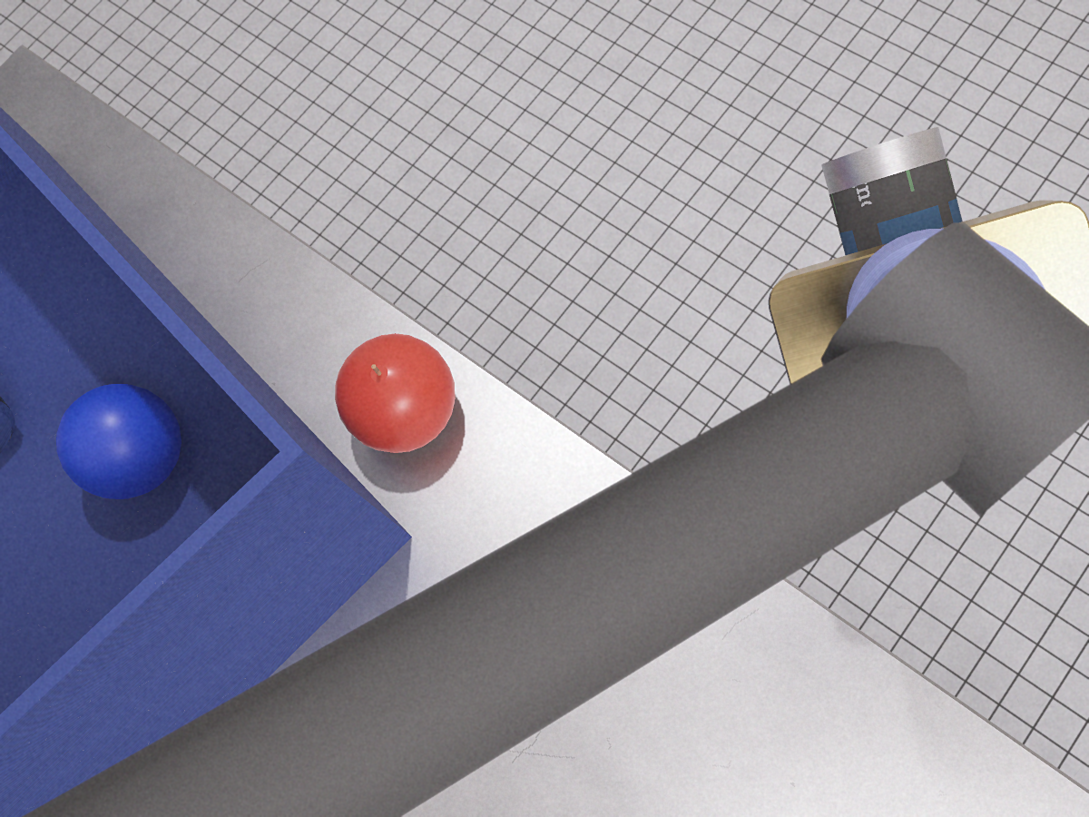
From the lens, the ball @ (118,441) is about 552 millimetres away.
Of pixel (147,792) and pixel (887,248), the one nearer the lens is pixel (147,792).
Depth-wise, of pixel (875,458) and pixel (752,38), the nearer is pixel (875,458).
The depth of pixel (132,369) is 637 millimetres.
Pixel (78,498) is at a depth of 612 millimetres.
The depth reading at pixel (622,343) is 1445 millimetres.
